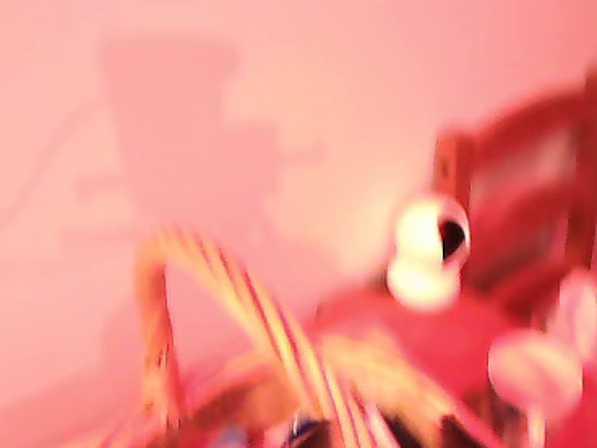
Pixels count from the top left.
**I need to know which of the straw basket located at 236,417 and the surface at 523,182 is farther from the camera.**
the surface at 523,182

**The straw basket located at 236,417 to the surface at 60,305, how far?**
approximately 26.1 cm

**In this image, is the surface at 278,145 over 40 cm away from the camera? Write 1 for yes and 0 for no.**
1

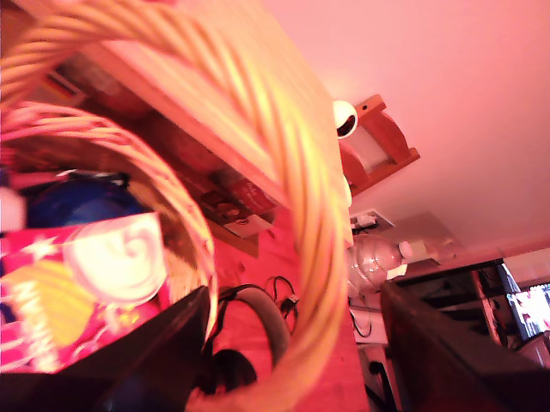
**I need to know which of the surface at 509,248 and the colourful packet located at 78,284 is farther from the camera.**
the surface at 509,248

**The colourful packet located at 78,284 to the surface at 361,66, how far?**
approximately 74.9 cm

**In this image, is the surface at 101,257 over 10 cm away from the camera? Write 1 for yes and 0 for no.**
1

